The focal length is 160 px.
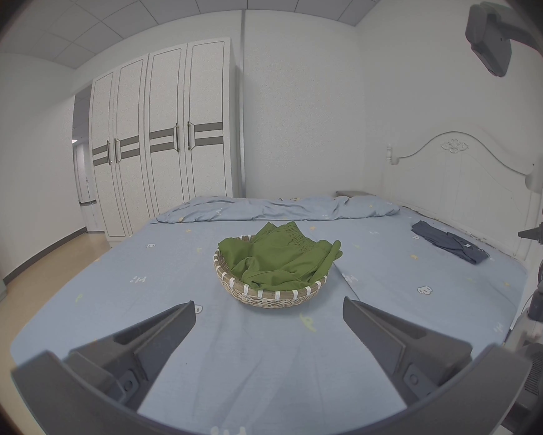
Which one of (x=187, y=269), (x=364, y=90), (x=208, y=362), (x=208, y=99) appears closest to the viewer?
(x=208, y=362)

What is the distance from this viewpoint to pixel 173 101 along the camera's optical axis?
107.4 cm

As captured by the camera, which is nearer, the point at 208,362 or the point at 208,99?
the point at 208,362

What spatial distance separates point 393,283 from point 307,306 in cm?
26.3

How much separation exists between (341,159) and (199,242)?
74.70 inches

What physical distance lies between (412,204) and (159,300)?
5.654 feet

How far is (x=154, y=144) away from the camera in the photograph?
1168 millimetres

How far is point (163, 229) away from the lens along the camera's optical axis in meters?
0.764

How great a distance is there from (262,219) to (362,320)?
2.717 feet

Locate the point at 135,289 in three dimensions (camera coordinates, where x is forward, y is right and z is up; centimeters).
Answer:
(33.3, -36.6, -19.1)

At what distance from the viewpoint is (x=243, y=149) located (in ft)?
5.670

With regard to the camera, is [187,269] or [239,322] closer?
[239,322]

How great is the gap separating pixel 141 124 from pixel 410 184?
243.7cm

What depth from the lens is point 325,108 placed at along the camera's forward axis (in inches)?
66.06

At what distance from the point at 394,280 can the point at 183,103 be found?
5.697 feet

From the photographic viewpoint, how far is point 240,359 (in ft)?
0.670

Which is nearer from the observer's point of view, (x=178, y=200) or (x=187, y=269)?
(x=187, y=269)

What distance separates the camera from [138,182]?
1241 millimetres

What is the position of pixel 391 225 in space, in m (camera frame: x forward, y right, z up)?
(0.804, 0.692, -0.039)

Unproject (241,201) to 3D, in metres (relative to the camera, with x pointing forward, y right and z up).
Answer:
(0.985, -0.184, 0.097)

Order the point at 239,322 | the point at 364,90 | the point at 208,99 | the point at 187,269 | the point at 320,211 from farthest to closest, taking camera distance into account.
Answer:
the point at 364,90 → the point at 208,99 → the point at 320,211 → the point at 187,269 → the point at 239,322

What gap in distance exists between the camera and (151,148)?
117.2cm

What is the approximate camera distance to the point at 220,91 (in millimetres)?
1105
